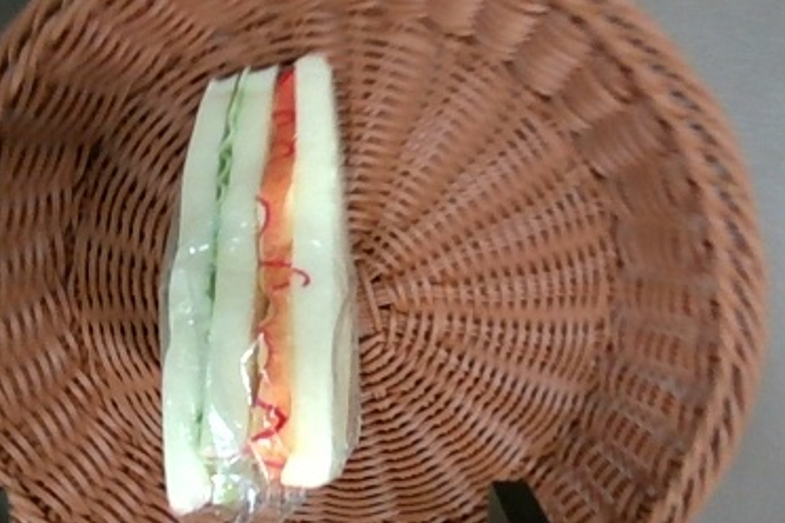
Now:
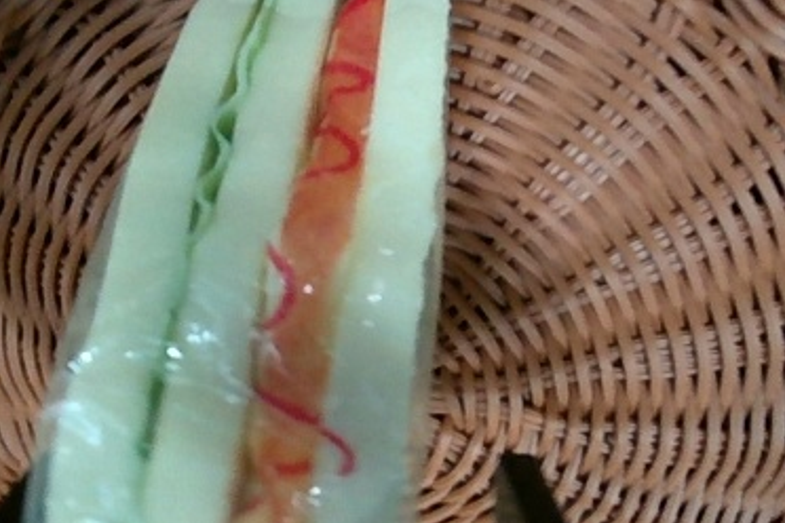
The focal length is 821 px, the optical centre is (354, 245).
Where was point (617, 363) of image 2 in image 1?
[474, 244]
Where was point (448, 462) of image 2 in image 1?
[398, 334]
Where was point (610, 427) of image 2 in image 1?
[482, 284]
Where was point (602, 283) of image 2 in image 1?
[453, 200]
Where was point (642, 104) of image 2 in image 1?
[445, 100]
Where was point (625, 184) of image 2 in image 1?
[449, 143]
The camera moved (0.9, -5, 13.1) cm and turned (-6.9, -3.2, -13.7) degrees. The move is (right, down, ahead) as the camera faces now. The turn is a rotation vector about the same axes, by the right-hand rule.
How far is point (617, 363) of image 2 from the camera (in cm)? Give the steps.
In image 1: (474, 244)
Lens distortion: small
Corrected for the turn = (474, 244) rotated by (6.9, 3.2, 13.7) degrees = (530, 180)
Shift in y = 180 - 363 = -183 px
Pixels from centre = 180 - 245 = -65 px
Depth = (focal length * move down - pixels from centre * move ahead) / shift = (821 * (-5) - (-65) * 13.1) / (-183) = (-4105 - (-851.5)) / (-183) = -3253.5 / (-183) = 17.8 cm
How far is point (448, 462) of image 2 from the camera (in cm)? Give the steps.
In image 1: (398, 334)
Lens distortion: small
Corrected for the turn = (398, 334) rotated by (6.9, 3.2, 13.7) degrees = (433, 249)
Shift in y = 249 - 462 = -213 px
Pixels from centre = 249 - 245 = 4 px
Depth = (focal length * move down - pixels from centre * move ahead) / shift = (821 * (-5) - 4 * 13.1) / (-213) = (-4105 - 52.4) / (-213) = -4157.4 / (-213) = 19.5 cm
